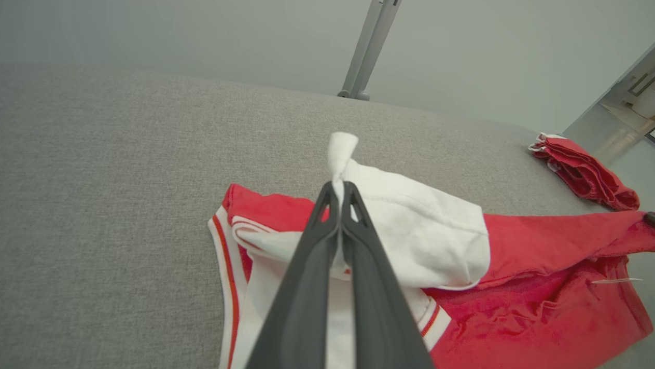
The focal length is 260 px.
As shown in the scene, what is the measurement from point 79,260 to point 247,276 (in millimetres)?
105

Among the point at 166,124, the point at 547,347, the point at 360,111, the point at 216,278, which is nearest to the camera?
the point at 216,278

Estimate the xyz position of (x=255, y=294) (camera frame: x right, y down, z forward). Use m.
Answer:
(-0.044, 0.067, 0.155)

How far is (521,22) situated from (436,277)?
0.875 meters

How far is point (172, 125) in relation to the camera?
9.82 inches

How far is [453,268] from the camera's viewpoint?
0.452ft

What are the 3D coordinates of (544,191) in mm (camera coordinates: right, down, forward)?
(327, 11, 370)

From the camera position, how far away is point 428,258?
0.135 meters

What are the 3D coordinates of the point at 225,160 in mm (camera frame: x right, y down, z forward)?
(-96, -23, 236)

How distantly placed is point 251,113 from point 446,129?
1.048ft

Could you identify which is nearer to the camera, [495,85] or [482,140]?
[482,140]

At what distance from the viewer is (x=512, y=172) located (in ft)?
1.248

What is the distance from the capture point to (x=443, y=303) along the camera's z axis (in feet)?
0.635

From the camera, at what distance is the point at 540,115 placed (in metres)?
0.966

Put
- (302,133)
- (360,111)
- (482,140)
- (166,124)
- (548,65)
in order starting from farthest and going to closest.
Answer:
1. (548,65)
2. (482,140)
3. (360,111)
4. (302,133)
5. (166,124)

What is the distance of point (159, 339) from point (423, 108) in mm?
875

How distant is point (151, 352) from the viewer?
0.137 metres

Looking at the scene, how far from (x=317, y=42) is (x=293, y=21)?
7.4 cm

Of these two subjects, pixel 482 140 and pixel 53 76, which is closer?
pixel 53 76

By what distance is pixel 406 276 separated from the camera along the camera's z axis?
0.434 feet

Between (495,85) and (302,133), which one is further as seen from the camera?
(495,85)

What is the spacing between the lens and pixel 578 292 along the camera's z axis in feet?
0.795

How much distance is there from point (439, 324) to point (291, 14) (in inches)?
24.39
